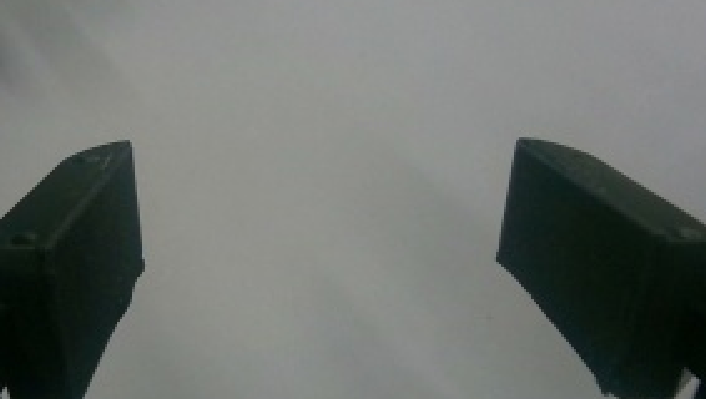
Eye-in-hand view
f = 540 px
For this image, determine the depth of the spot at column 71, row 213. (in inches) 2.7 in, roughly.
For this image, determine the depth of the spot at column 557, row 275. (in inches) 3.8 in, roughly.
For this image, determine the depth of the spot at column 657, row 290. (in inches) 3.1 in, roughly.
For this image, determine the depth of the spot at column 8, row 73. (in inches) 11.9 in, roughly.
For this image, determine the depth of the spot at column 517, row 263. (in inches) 4.2 in, roughly.
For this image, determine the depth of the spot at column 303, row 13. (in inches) 11.2 in, roughly.
